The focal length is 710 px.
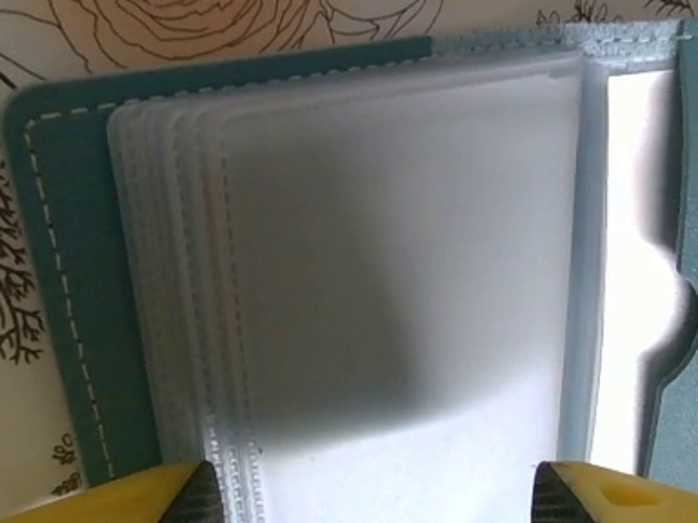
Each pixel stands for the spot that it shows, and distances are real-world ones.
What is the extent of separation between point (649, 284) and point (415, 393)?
5.5cm

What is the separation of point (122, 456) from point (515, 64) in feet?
0.259

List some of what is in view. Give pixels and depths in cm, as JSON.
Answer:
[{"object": "whitish credit card", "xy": [628, 253], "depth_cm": 12.6}]

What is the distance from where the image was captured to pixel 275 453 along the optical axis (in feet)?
0.321

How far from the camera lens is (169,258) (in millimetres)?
87

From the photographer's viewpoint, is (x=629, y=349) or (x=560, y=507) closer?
(x=560, y=507)

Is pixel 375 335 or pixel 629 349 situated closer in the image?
pixel 375 335

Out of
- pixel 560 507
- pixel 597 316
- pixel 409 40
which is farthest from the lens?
pixel 597 316

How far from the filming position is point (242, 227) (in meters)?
0.085

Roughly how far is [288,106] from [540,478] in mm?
56

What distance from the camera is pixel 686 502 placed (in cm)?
7.6

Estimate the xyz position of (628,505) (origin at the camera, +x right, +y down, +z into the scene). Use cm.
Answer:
(3.0, 2.6, 7.5)

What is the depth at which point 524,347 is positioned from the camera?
0.113 m

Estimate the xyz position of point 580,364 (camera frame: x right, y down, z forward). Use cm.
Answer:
(4.1, 1.8, 12.5)

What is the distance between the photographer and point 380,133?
91 mm

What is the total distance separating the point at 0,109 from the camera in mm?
81

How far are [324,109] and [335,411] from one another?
0.041 meters

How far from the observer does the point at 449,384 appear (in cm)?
10.7
